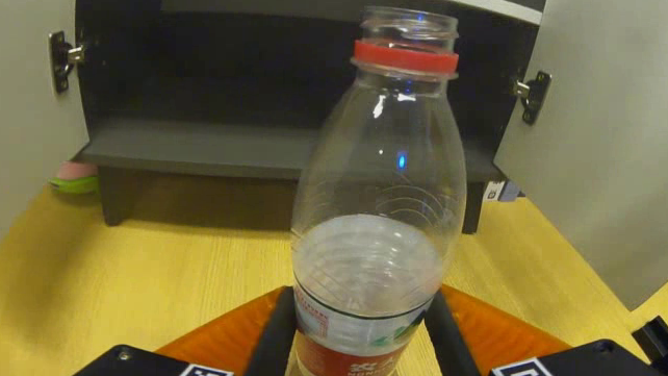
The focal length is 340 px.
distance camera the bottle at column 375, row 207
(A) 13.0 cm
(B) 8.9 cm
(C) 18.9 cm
B
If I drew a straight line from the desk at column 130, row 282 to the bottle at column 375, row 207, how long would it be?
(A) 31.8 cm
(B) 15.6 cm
A
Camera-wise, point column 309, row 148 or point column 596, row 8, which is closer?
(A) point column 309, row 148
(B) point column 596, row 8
B
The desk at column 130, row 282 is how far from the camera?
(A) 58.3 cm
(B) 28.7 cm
B
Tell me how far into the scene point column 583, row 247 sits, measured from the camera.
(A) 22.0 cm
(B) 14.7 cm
A
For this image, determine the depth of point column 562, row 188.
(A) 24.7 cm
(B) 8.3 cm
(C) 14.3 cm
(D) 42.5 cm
A
